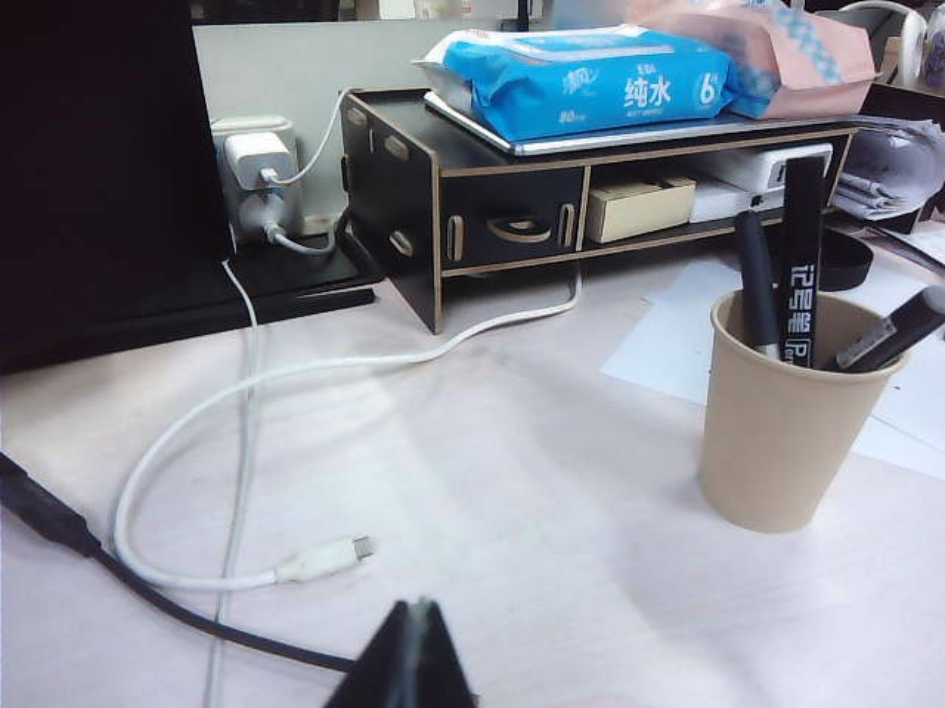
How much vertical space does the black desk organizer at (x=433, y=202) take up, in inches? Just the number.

4.7

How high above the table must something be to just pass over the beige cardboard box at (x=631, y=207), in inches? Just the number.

3.0

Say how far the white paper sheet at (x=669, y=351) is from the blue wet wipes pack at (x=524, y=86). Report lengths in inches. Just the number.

7.4

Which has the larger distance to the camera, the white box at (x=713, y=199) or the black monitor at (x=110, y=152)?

white box

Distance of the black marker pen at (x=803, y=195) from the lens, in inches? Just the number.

11.0

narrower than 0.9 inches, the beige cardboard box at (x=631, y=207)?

no

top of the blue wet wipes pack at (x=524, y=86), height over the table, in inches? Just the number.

6.5

